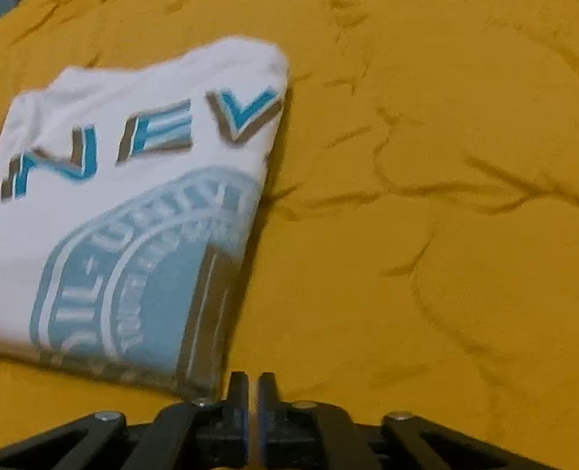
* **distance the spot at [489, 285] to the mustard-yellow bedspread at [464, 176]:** 8.5 cm
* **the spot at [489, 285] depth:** 20.5 cm
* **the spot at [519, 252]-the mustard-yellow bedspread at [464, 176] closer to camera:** The spot at [519, 252]
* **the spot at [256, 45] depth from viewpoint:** 36.9 cm
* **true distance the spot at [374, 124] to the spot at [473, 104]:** 9.3 cm
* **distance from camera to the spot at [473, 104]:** 32.8 cm
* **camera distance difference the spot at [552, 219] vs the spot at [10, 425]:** 7.3 cm
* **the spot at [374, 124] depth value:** 31.3 cm
